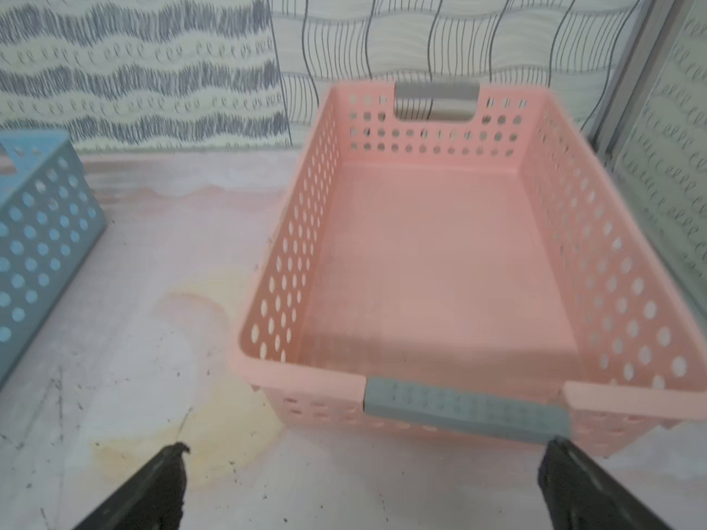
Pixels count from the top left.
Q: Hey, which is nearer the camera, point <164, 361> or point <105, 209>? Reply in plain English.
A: Of point <105, 209> and point <164, 361>, the one nearer the lens is point <164, 361>.
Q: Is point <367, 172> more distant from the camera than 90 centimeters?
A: Nope.
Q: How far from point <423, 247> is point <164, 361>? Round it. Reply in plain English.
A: Point <164, 361> and point <423, 247> sit about 21 centimeters from each other.
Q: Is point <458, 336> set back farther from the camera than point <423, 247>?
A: Nope.
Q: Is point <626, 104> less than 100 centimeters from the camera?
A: Yep.
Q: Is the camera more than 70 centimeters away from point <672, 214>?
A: Nope.
